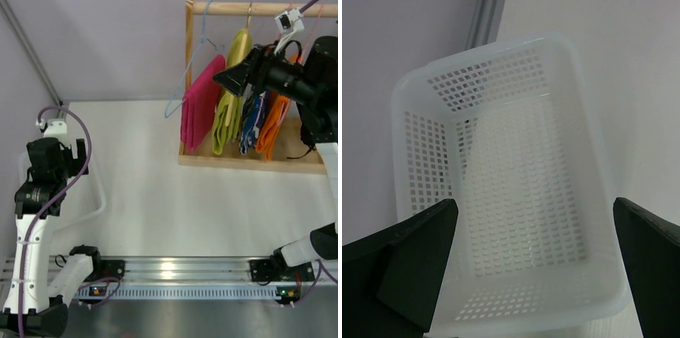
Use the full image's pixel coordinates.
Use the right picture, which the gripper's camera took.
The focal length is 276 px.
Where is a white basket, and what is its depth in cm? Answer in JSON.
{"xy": [521, 190], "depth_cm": 42.7}
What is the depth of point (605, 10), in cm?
45.3
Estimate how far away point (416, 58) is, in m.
0.42
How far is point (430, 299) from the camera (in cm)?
11.4
